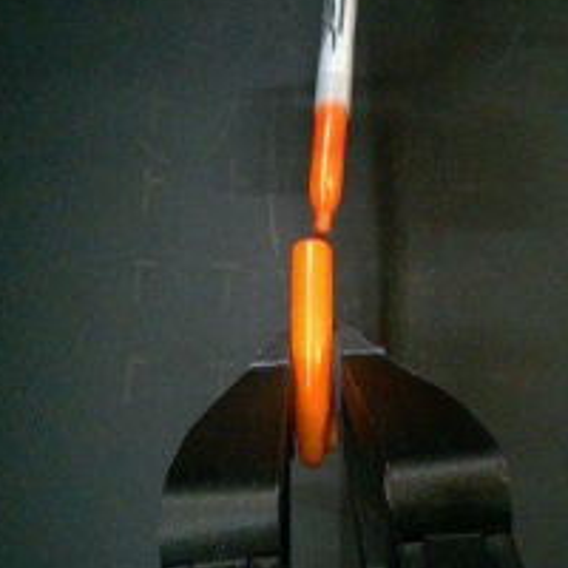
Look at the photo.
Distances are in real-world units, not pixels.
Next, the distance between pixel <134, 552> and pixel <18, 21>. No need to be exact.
10 in.
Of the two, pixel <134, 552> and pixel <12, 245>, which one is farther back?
Pixel <12, 245>.
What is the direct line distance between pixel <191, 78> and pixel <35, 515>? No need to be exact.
8 in.
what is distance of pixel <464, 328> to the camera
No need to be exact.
9 in.
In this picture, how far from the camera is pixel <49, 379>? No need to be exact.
9 in.
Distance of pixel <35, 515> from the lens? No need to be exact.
9 in.
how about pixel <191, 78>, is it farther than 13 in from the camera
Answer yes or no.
No.
